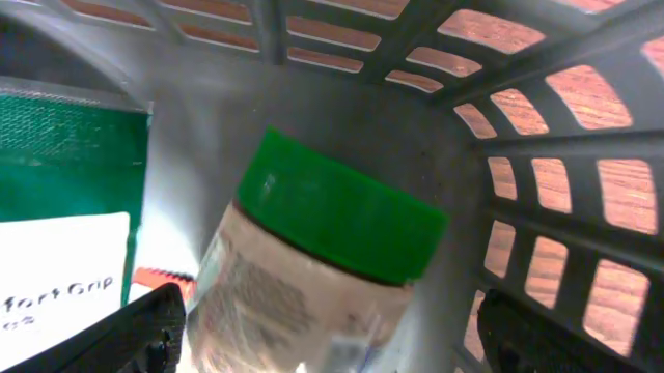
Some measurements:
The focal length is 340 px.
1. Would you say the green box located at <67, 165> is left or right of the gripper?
Hmm, left.
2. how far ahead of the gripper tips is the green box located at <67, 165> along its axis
About 37 millimetres along the axis.
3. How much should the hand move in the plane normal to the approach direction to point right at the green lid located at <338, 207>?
It's 2 millimetres right and 29 millimetres up.
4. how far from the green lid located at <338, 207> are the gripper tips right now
Close to 30 millimetres.
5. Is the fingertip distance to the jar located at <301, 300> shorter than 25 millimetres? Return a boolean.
True
